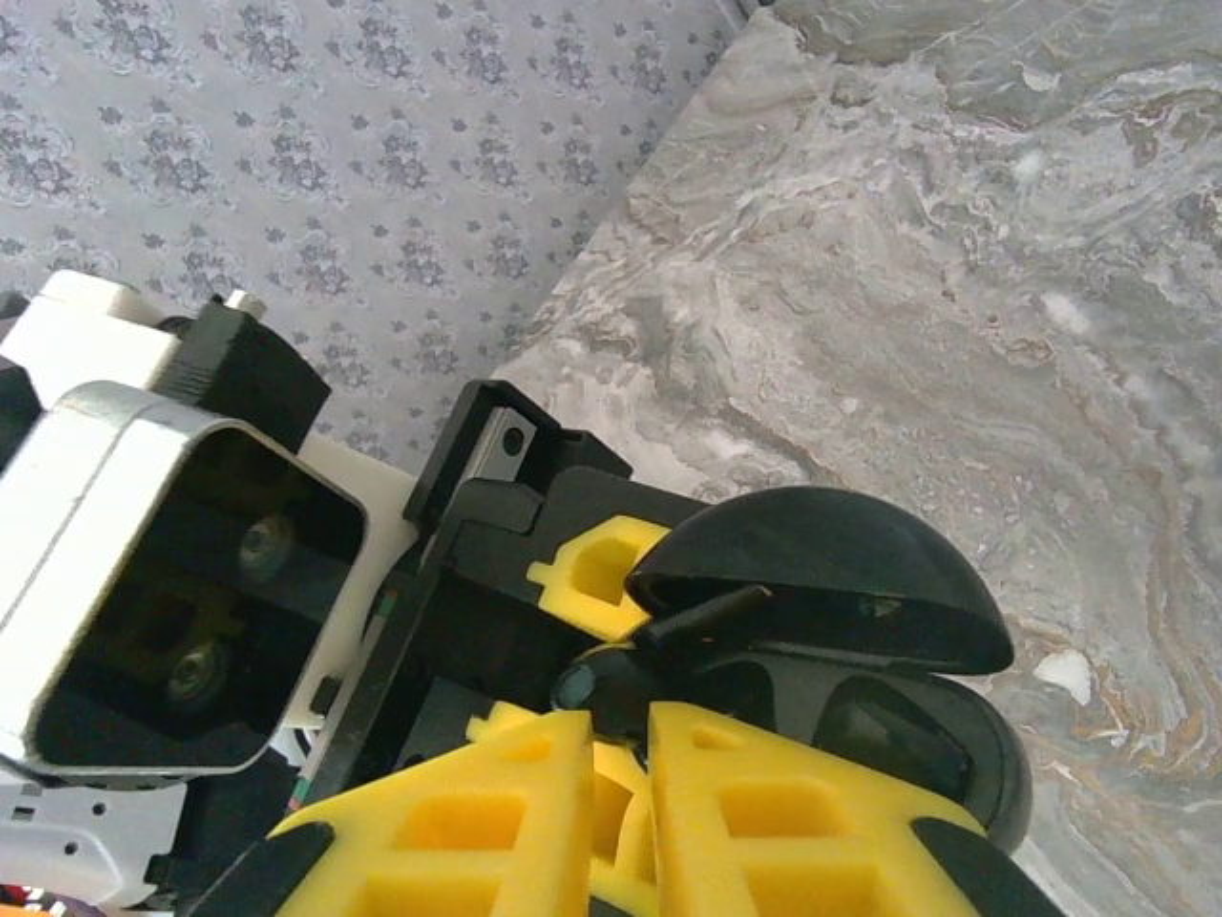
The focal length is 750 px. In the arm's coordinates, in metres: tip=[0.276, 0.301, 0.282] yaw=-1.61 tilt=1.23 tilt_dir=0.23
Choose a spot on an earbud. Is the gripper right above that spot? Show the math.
Earbud: pixel (579, 679)
Going straight down, the gripper lands at: (643, 751)
Error right in the image ~ -0.005 m
Error up in the image ~ 0.010 m
Image right, in the arm's axes = (cos(yaw), sin(yaw)) = (cos(-1.61), sin(-1.61)) = (-0.039, -0.999)
Image up, in the arm's axes = (-sin(yaw), cos(yaw)) = (0.999, -0.039)
Move = error right * image right + error up * image up = -0.005 * (-0.039, -0.999) + 0.010 * (0.999, -0.039) = (0.010, 0.005) m
Target = tip + move = (0.276, 0.301) + (0.010, 0.005) = (0.286, 0.306) m
Distance to move = sqrt(0.010**2 + 0.005**2) = 0.011 m
Lined up (within 0.02 m)? 0.011 < 0.02, so yes
